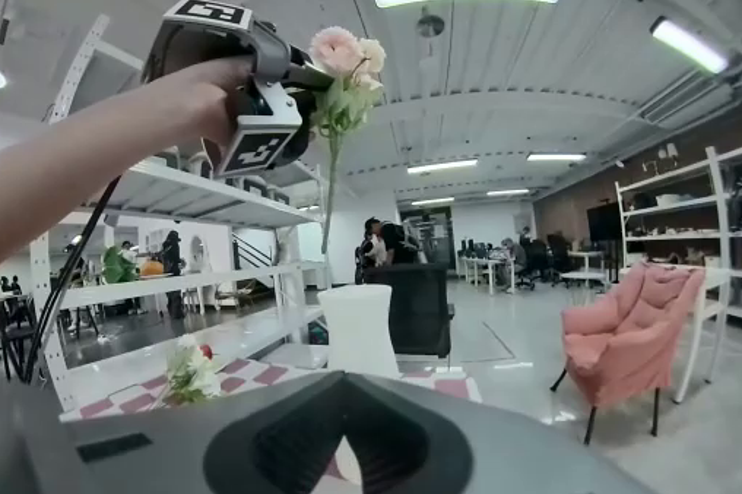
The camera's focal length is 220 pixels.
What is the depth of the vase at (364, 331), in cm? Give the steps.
Real size: about 6.0 cm
Opposite edges: (330, 336), (389, 329)
Apparent size = sqrt((389 - 330)^2 + (336 - 329)^2) = 59 px
Distance from the camera = focal length * real size / apparent size = 220 * 6.0 / 59 = 22.4 cm
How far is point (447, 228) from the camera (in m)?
4.89
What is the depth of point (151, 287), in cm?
59.3
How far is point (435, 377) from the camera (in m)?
0.43
